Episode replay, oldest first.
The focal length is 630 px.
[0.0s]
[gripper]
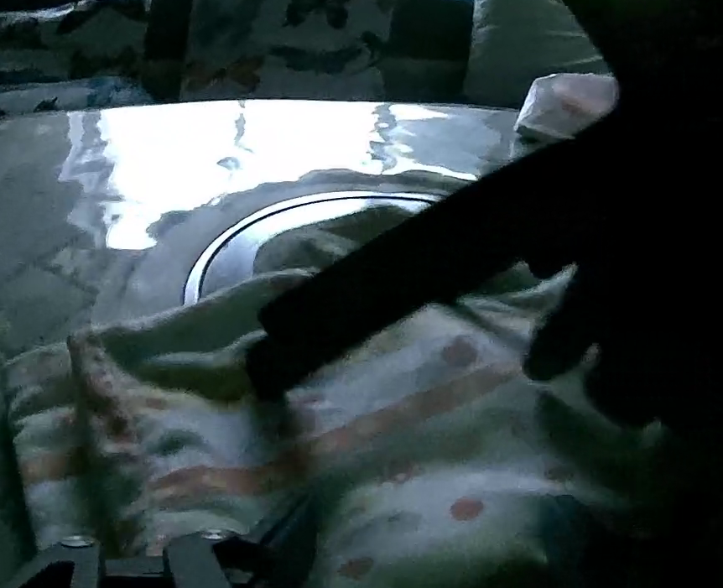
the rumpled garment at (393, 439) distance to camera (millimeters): 180
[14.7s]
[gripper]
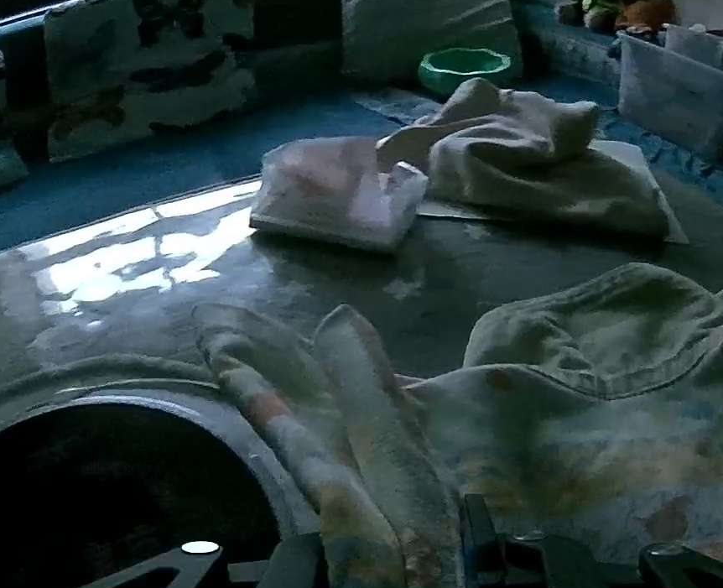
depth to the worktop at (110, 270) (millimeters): 458
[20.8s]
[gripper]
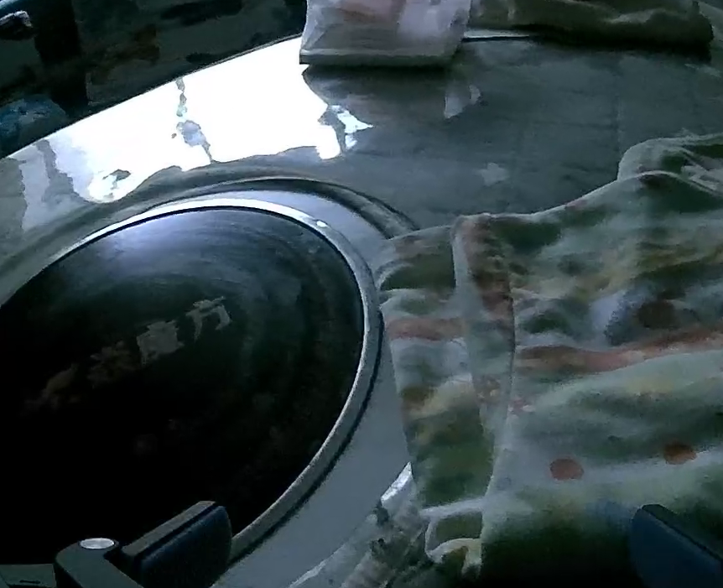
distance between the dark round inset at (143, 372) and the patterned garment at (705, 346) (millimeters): 225
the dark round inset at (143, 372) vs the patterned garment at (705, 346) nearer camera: patterned garment
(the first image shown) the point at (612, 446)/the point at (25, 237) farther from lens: point at (25, 237)
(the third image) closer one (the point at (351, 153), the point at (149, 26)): point at (351, 153)
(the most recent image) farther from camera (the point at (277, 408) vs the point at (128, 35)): point at (128, 35)
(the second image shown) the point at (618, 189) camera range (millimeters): 500
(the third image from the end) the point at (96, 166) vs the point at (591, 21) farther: point at (96, 166)
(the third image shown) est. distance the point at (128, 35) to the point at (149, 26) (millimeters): 62
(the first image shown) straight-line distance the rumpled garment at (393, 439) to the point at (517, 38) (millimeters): 1979
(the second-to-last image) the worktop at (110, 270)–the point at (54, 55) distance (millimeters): 1374
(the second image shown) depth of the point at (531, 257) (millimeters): 459
